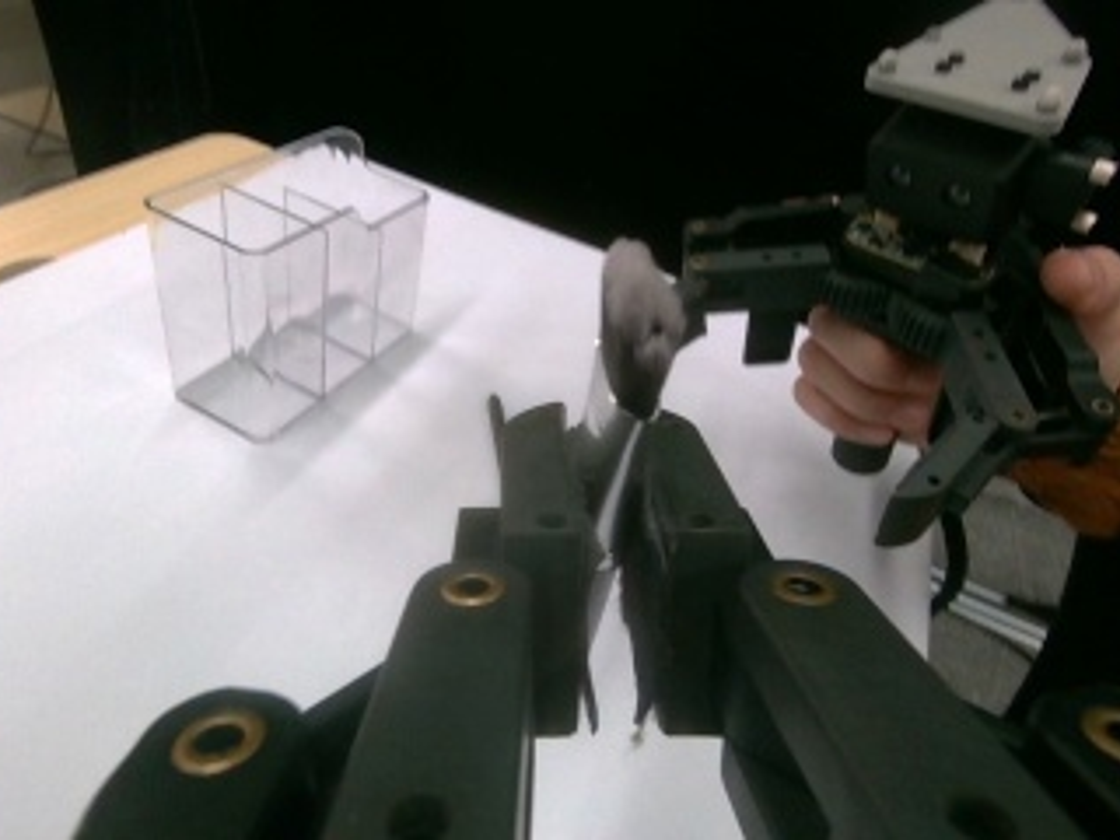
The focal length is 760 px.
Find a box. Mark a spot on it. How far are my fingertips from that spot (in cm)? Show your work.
Where the fingertips would meet: pixel (587, 471), depth: about 11.4 cm
Box: pixel (295, 281), depth: about 31.6 cm
Ahead = object depth - fingertip depth = 31.6 - 11.4 = 20.2 cm
Right of the fingertips: about -10.4 cm
Down from the fingertips: about -6.5 cm
Total distance = sqrt(ahead^2 + right^2 + down^2) = sqrt(20.2^2 + (-10.4)^2 + (-6.5)^2) = 23.6 cm
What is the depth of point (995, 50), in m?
0.216
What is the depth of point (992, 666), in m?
1.213
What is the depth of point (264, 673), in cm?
26.8
